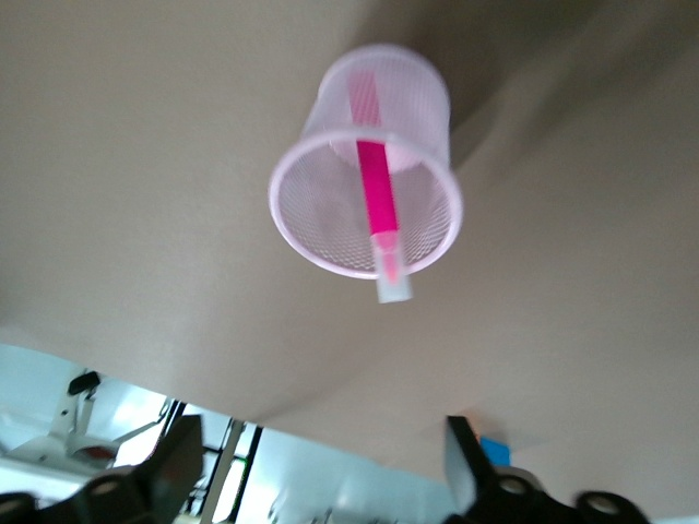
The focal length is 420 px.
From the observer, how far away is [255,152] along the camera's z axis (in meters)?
0.289

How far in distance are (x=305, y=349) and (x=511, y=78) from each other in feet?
1.146

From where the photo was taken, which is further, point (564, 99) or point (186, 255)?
point (186, 255)

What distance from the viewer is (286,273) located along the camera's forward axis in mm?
384

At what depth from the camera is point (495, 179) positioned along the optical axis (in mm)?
280

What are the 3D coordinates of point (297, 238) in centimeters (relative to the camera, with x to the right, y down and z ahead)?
(-2.8, -1.4, 21.7)

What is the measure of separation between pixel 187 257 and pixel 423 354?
0.257 m

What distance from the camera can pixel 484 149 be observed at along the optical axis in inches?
10.39

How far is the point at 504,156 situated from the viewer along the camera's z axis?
0.266 m

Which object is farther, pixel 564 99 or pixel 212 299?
pixel 212 299

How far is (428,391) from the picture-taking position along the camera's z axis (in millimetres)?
515

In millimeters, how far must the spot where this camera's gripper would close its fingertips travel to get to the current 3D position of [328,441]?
582

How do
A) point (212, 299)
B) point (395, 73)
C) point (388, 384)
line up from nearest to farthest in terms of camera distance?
point (395, 73), point (212, 299), point (388, 384)

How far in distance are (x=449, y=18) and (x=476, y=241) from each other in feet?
0.526

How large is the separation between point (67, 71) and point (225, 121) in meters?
0.101

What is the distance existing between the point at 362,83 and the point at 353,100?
0.017 metres

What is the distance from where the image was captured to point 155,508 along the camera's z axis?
11.1 centimetres

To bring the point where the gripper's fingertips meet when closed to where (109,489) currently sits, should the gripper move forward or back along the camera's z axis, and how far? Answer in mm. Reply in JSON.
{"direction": "back", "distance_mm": 61}

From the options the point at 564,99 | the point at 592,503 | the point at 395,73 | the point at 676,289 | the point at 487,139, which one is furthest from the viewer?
the point at 676,289

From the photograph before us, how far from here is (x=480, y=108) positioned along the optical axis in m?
0.245

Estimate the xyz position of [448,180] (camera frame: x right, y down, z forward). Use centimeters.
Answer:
(3.9, -3.5, 17.4)

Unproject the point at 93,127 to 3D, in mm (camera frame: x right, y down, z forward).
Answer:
(-181, -97, 292)

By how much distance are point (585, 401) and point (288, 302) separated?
354mm

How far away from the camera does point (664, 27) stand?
7.99 inches

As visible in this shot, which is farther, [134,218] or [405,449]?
[405,449]

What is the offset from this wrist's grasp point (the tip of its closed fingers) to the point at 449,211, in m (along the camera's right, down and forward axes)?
(0.057, -0.089, 0.038)

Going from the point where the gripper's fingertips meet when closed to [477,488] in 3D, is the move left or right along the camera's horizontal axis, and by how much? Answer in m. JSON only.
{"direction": "right", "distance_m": 0.044}
